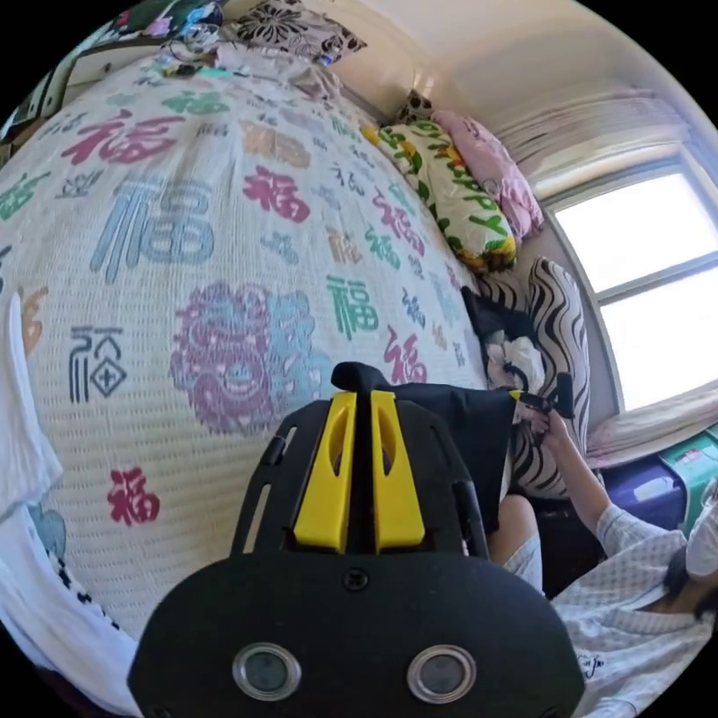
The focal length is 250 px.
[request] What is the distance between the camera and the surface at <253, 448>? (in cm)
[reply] 24.7cm.
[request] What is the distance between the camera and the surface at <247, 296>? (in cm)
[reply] 30.2cm.
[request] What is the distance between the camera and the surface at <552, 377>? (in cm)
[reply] 82.1cm.
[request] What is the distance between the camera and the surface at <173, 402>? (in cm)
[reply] 20.4cm.
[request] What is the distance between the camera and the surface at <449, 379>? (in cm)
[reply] 62.8cm.
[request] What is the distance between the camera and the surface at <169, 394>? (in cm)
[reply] 20.4cm.
